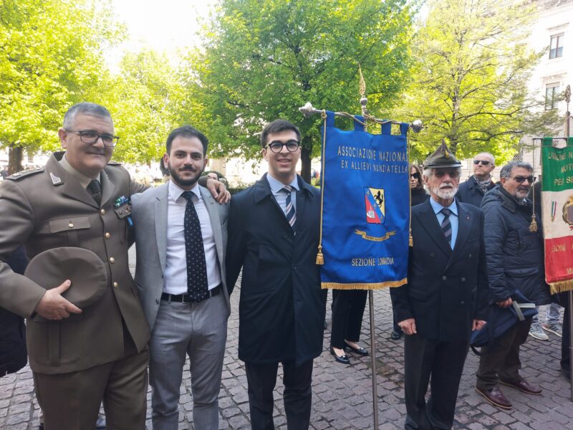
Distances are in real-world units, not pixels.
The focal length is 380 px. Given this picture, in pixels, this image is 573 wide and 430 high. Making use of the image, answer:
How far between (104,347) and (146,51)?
37.8 metres

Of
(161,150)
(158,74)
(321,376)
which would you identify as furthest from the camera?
(158,74)

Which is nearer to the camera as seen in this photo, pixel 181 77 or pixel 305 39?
pixel 305 39

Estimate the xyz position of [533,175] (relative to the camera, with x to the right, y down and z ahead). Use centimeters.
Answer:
(262, -42, 406)

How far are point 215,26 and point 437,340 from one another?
1531 cm

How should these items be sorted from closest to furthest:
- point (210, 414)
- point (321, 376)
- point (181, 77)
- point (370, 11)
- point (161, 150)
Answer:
point (210, 414) → point (321, 376) → point (370, 11) → point (181, 77) → point (161, 150)

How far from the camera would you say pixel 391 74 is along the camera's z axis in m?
13.9

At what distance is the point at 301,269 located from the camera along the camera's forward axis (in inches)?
110

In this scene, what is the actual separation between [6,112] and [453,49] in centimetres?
1765

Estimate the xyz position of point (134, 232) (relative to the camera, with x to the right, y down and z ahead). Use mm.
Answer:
(-1085, 125, 2725)

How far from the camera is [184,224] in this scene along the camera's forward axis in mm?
2701

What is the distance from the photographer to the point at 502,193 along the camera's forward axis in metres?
4.03

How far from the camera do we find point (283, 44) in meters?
13.6

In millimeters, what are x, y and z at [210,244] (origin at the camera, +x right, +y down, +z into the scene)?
(-547, 210, 2768)

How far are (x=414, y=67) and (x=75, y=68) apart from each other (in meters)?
13.8

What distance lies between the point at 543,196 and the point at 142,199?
12.5 ft

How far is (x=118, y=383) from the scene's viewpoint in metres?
2.45

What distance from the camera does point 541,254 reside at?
4.04 metres

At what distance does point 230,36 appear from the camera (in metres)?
13.6

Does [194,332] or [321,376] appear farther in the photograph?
[321,376]

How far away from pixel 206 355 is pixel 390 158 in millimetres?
2034

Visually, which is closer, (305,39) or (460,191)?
(460,191)

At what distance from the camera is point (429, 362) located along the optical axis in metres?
3.12
